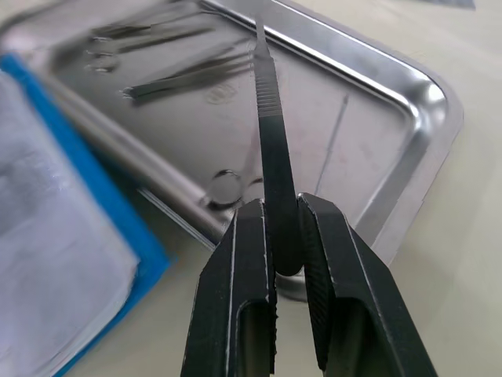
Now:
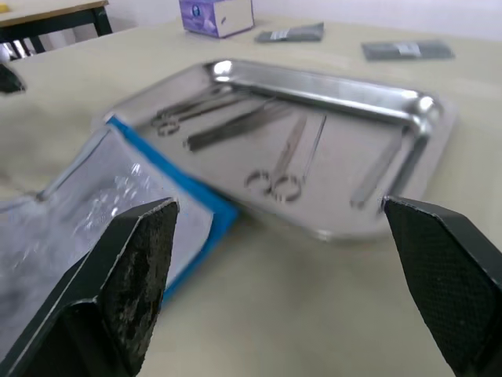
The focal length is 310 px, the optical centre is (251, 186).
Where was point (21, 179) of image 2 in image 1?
out of view
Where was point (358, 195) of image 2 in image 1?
hidden
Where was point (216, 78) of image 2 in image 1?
out of view
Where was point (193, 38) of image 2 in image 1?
out of view
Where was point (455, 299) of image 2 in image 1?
on the gripper
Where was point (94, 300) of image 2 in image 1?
on the gripper
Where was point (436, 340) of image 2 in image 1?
on the gripper
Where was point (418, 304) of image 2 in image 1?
on the gripper
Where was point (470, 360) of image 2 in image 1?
on the gripper
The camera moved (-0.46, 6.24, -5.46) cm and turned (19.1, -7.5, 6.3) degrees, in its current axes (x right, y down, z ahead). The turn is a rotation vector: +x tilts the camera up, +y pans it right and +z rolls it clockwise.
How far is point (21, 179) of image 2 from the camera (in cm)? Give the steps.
In image 1: out of view, so can't triangulate
Estimated depth ≈ 22.8 cm
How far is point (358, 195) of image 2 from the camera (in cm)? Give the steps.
In image 1: hidden, so can't triangulate
Estimated depth ≈ 19.1 cm
